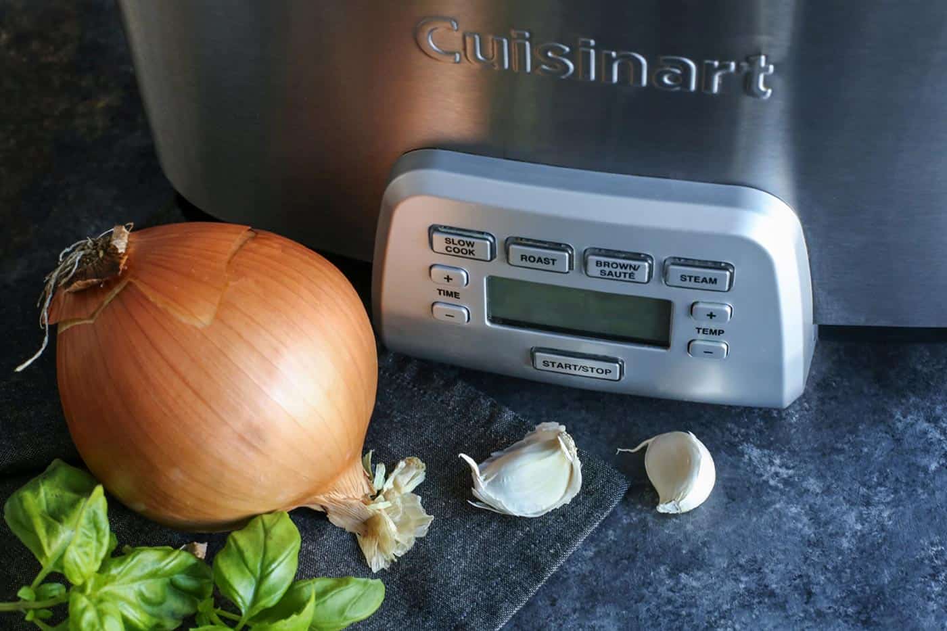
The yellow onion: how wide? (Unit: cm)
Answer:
8.9 cm.
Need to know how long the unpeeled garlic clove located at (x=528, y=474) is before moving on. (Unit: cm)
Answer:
3.6 cm.
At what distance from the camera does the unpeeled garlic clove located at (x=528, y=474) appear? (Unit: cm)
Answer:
50.2 cm.
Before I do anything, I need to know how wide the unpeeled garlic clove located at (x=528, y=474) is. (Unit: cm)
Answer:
2.4 cm.
